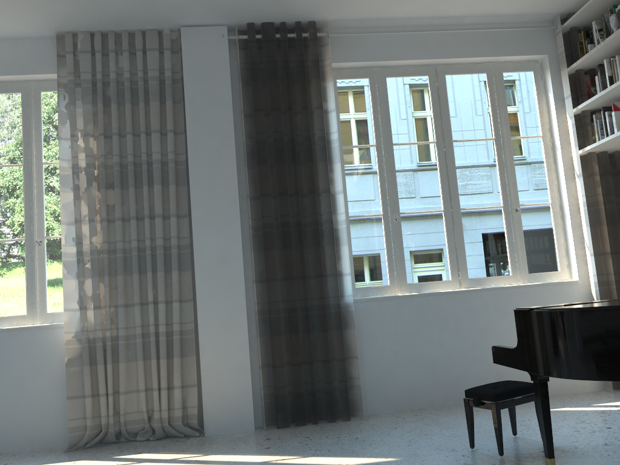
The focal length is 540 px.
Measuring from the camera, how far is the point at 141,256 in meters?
4.18

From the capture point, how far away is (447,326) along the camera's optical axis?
438cm

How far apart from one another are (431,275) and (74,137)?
10.1ft

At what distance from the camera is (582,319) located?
2222 mm

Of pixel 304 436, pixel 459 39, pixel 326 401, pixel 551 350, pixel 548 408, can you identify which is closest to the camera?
pixel 551 350

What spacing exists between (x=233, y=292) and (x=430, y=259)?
5.50 feet

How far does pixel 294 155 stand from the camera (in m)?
4.30

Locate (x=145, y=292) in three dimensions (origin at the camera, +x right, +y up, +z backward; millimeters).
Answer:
(-1271, -408, -4150)

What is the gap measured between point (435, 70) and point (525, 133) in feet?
3.22

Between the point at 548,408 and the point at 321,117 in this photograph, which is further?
the point at 321,117

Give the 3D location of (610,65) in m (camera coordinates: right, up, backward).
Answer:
(2.41, 1.39, -4.31)

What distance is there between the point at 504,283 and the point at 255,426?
2376 mm

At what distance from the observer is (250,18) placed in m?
4.33

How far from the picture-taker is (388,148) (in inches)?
182

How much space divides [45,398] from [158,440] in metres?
0.92

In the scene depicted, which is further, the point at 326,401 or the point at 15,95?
the point at 15,95

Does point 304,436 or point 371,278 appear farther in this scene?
point 371,278

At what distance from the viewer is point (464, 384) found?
434 centimetres

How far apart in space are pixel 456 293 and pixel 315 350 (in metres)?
1.26

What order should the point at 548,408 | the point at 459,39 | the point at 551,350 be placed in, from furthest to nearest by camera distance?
the point at 459,39 → the point at 548,408 → the point at 551,350

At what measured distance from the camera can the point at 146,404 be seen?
3.99 m

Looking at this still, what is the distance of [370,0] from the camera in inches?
166

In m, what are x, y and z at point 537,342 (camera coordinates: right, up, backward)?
(1.03, -0.47, -2.42)
